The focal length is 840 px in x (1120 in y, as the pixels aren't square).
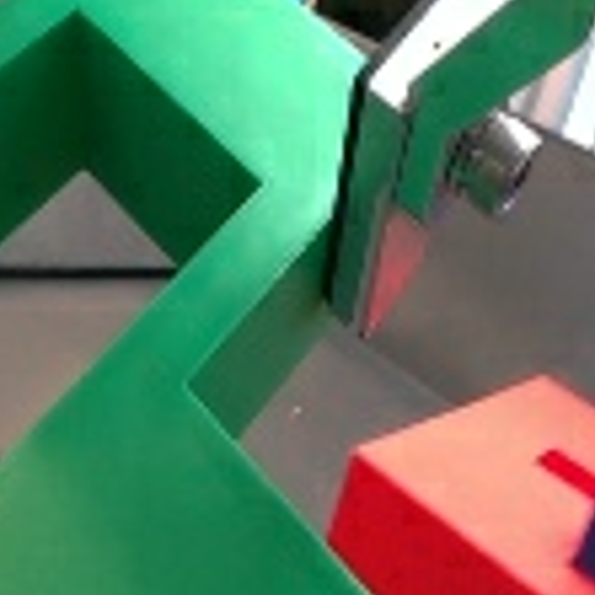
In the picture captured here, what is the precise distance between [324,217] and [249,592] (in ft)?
0.136

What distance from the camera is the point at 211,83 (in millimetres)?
122

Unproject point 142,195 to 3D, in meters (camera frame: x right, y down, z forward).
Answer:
(-0.026, -0.013, 0.137)

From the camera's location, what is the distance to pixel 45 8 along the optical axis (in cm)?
12.5

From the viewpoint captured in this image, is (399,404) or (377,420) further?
(399,404)

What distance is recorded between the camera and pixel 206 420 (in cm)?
9.6

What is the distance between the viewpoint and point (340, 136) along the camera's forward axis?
0.396ft

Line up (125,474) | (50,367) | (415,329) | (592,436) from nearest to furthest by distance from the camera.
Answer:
(125,474) → (50,367) → (592,436) → (415,329)

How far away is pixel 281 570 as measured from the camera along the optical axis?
0.089 m

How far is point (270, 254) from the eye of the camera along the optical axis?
0.109 m

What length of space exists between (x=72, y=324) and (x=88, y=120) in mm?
285

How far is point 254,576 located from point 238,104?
0.178 feet

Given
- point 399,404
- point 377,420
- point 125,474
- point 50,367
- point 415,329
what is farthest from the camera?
point 415,329

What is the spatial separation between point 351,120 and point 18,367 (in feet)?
0.915

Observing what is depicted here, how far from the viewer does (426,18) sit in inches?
4.02

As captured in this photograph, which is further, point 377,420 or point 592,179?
point 592,179

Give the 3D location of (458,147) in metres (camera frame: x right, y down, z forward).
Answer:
(0.019, -0.014, 0.107)

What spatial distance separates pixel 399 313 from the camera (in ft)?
1.937

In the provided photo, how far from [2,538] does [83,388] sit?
16 millimetres

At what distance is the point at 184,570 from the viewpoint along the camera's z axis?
0.087m

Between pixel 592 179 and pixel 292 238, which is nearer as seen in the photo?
pixel 292 238

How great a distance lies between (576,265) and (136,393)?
0.489 m

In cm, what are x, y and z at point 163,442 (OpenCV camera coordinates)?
(-1.5, 1.2, 9.3)
